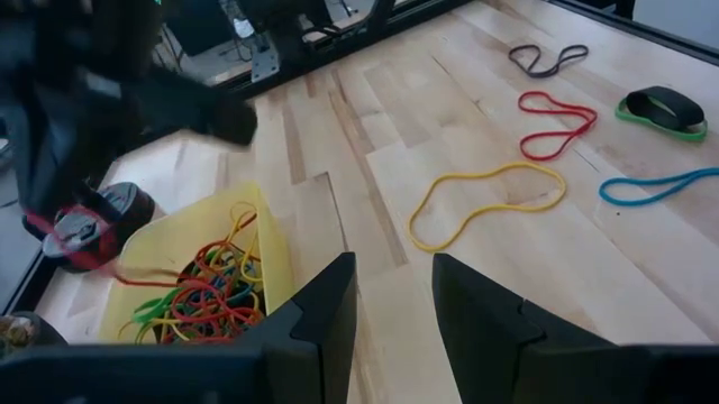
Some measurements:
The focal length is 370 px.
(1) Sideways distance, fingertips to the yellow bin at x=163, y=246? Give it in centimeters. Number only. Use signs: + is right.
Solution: -19.3
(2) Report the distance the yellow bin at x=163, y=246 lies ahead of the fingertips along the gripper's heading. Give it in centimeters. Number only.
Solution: 20.0
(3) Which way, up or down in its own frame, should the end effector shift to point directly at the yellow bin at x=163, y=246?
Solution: down
